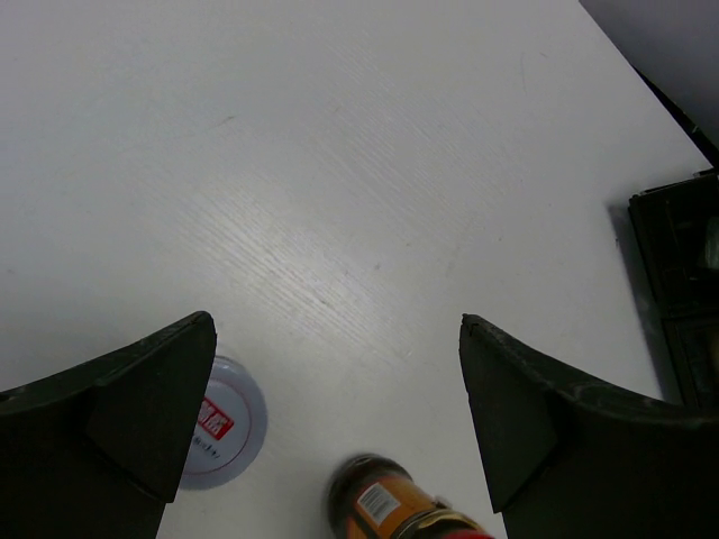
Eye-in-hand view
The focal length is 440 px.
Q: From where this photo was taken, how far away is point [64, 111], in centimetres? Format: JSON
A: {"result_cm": 28.0}
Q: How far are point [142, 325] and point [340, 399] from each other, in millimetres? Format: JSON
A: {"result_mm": 148}
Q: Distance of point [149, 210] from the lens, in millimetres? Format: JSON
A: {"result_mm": 293}
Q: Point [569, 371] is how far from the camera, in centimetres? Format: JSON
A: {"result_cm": 9.4}
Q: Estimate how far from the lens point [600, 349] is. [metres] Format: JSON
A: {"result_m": 0.417}
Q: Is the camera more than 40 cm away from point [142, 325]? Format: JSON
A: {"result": false}
